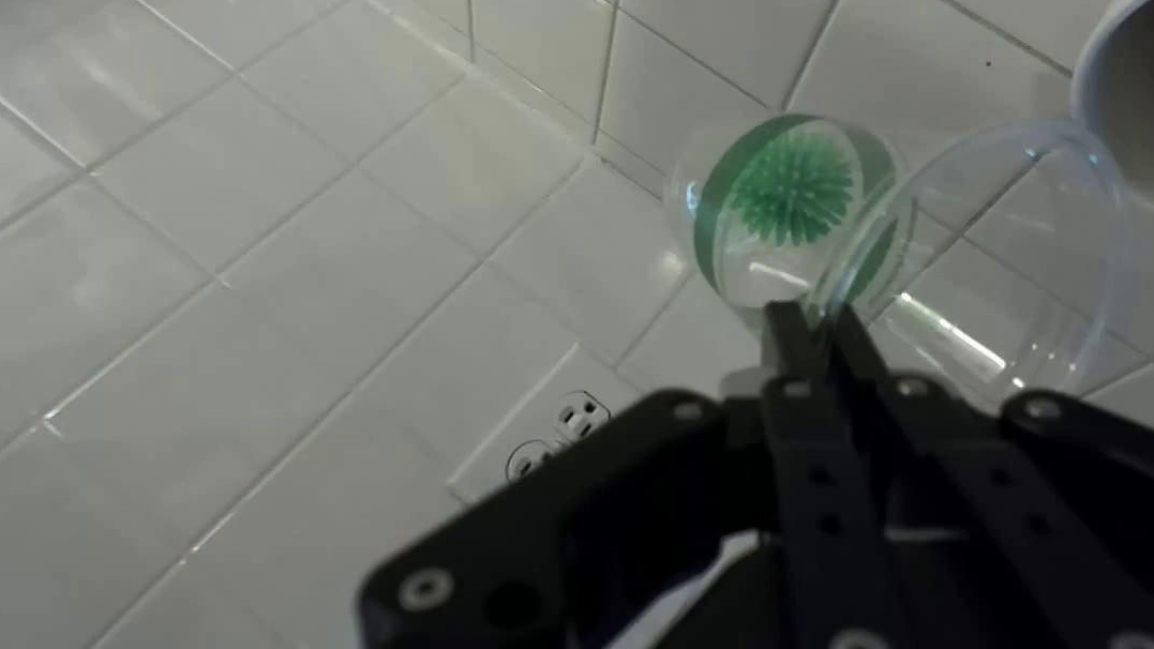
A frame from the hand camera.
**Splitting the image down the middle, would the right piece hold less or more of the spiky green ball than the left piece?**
More

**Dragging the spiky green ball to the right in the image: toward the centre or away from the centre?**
Away from the centre

